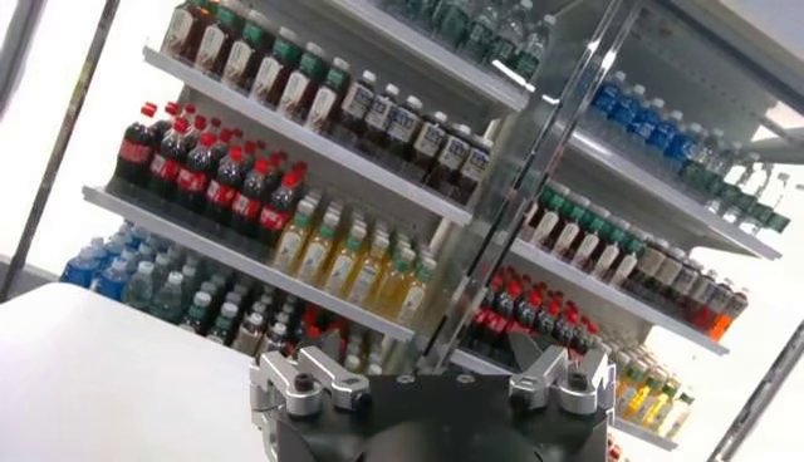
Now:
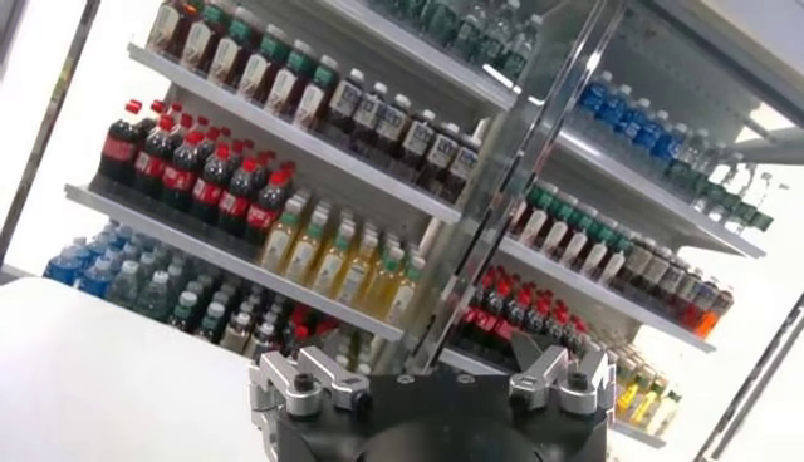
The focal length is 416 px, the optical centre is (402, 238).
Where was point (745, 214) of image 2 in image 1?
[761, 215]
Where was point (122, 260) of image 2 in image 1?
[138, 261]
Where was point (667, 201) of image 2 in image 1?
[680, 202]
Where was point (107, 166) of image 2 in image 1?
[123, 168]
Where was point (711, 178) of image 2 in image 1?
[726, 179]
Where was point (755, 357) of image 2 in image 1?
[770, 360]
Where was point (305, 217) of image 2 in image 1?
[317, 219]
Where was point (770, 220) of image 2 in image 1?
[787, 221]
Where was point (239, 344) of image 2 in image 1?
[251, 344]
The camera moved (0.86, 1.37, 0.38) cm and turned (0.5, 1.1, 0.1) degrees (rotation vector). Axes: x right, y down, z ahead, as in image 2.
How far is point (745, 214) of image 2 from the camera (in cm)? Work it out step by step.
Match in image 1: (761, 215)
Lens distortion: small
Without the rotation = (761, 215) rotated by (-0.5, -1.1, -0.1) degrees = (747, 218)
Disparity in y = 218 - 214 = 4 px, too small to triangulate
Depth by eye ~ 132.3 cm
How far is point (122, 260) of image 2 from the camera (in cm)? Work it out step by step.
Match in image 1: (138, 261)
Lens distortion: small
Without the rotation = (138, 261) rotated by (-0.5, -1.1, -0.1) degrees = (127, 265)
Disparity in x = 127 - 122 = 5 px, too small to triangulate
Depth by eye ~ 109.4 cm
